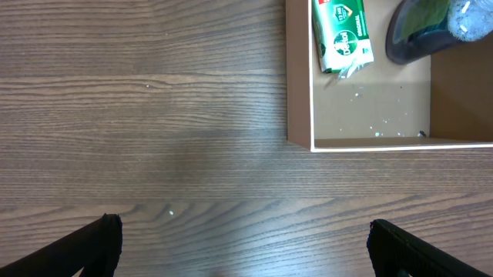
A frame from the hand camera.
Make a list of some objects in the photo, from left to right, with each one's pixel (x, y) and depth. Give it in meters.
1. green soap package: [341, 34], 0.278 m
2. dark plastic bottle: [417, 29], 0.253 m
3. brown cardboard box: [444, 99], 0.294 m

